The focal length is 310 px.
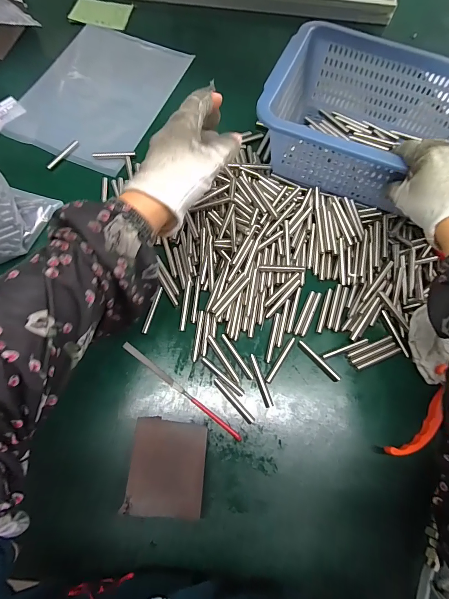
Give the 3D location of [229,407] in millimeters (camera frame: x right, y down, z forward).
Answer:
(5, 114, 332)

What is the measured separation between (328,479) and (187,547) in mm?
148

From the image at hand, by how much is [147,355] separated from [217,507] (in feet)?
0.542

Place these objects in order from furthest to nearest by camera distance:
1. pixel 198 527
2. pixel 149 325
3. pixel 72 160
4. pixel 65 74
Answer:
pixel 65 74, pixel 72 160, pixel 149 325, pixel 198 527

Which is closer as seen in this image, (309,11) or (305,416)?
(305,416)

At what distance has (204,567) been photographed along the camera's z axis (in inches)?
10.94

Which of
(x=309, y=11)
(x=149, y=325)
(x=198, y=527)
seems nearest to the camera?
(x=198, y=527)

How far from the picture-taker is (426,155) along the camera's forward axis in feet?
0.933

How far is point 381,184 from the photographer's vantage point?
1.187ft

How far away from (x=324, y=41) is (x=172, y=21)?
12.51 inches

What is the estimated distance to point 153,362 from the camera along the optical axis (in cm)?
34.5

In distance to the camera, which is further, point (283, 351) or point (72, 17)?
point (72, 17)

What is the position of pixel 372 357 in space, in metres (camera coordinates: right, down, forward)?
(0.166, 0.065, 0.351)

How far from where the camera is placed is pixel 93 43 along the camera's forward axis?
0.528 metres

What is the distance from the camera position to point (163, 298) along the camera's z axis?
1.216 feet

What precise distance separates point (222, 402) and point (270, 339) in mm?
88

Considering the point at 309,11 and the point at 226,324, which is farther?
the point at 309,11

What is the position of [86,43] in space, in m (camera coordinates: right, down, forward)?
(-0.233, -0.431, 0.527)

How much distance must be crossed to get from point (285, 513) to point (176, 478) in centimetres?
11.2

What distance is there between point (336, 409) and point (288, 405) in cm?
5.2

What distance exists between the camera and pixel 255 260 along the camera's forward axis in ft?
1.234

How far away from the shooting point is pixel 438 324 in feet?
0.873

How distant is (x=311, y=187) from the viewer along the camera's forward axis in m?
0.406
